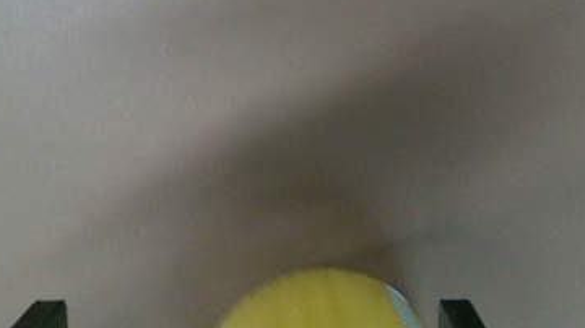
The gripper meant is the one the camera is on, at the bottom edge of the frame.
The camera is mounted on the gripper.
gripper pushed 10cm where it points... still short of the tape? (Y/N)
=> N
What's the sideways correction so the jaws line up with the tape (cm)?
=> 1.8cm to the right
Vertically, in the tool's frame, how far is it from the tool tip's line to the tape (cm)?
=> 4.6cm down
